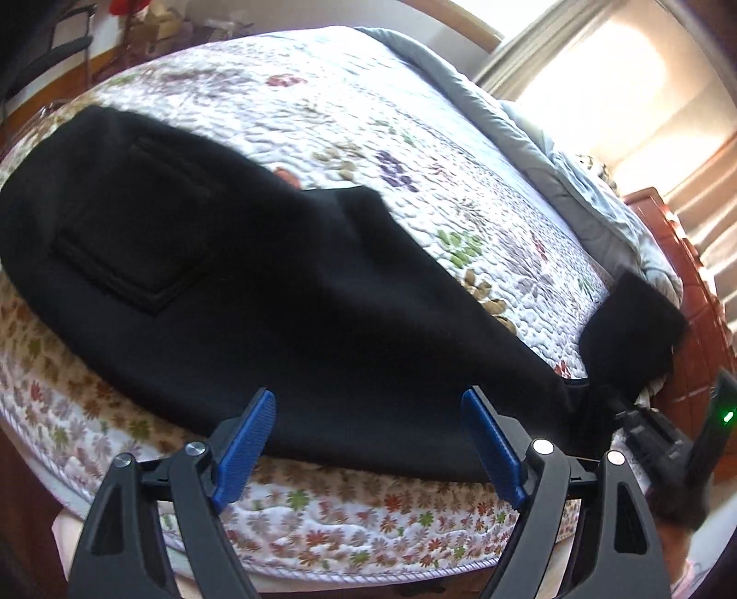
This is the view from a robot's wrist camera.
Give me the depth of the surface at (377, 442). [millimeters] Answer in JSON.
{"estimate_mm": 167}
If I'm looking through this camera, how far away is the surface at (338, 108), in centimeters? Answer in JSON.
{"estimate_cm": 35.7}
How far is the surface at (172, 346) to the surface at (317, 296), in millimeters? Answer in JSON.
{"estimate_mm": 93}
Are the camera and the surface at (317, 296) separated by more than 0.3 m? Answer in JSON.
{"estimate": false}
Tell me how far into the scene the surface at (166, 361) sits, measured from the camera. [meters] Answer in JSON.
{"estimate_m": 0.122}
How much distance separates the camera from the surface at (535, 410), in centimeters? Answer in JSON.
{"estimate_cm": 23.6}
